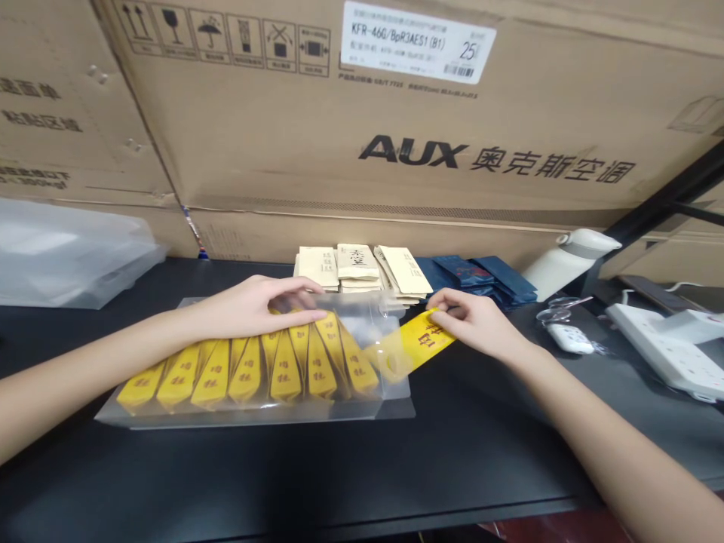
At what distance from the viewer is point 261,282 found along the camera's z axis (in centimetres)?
23.1

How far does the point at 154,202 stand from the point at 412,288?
396 mm

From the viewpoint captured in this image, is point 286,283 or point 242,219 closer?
point 286,283

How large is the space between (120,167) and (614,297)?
0.962 m

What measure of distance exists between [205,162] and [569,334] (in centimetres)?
58.9

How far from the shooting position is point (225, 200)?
332mm

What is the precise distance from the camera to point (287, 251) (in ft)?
1.391

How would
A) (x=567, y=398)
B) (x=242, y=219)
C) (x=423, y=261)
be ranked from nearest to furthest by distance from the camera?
(x=567, y=398)
(x=242, y=219)
(x=423, y=261)

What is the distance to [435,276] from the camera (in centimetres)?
40.0

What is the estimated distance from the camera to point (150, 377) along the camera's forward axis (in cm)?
19.3

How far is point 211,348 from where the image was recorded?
22.0 cm

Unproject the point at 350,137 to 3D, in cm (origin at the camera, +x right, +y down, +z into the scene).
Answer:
(-1.3, -20.4, 27.6)

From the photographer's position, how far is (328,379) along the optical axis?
0.209m

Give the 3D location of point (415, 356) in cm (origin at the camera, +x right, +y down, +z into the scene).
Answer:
(6.0, 12.8, 27.0)

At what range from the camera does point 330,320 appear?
26.2 centimetres

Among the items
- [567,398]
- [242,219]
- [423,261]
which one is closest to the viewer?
[567,398]

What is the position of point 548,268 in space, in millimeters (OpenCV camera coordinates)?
(312, -7, 407)

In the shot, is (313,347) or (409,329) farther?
(409,329)

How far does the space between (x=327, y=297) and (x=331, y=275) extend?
42 mm

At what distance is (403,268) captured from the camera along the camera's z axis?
363mm

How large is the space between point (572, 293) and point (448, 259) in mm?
290

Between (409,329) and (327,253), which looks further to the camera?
(327,253)

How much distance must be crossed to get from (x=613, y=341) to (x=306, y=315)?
506 mm
